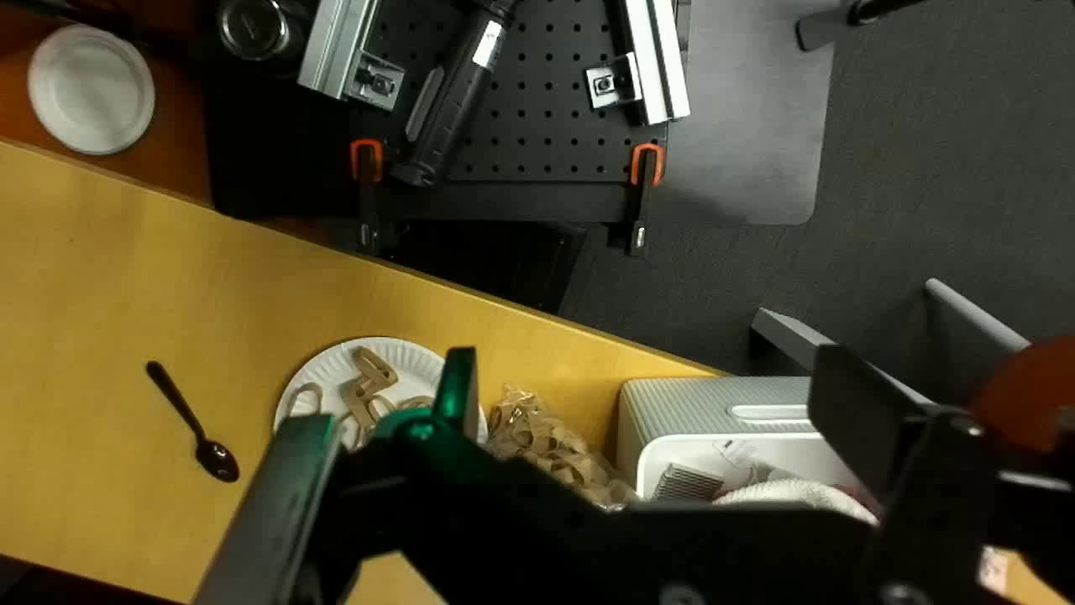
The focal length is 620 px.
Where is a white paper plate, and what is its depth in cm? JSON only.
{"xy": [91, 81], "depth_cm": 63.1}
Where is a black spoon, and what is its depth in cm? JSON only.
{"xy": [214, 456], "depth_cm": 66.1}
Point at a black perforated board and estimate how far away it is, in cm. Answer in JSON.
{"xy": [539, 139], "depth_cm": 59.4}
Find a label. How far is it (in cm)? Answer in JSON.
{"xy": [487, 53], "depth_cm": 54.8}
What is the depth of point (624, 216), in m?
0.62
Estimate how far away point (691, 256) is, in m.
1.39
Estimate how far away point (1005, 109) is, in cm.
131.1
